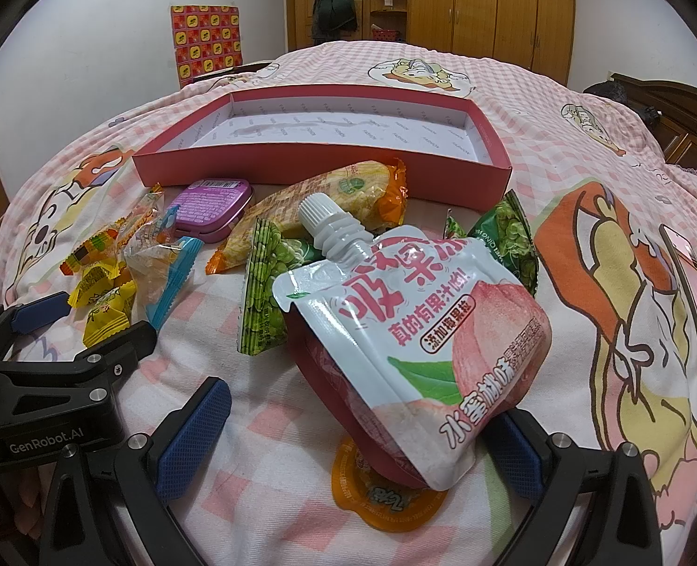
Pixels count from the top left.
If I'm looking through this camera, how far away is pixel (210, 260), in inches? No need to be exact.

~6in.

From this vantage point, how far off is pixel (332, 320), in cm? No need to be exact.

~7cm.

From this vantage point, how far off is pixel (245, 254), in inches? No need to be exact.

~5in.

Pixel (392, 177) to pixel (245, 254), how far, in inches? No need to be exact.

~3in.

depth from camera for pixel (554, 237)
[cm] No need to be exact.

~15cm.

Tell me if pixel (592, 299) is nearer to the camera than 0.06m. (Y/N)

N.

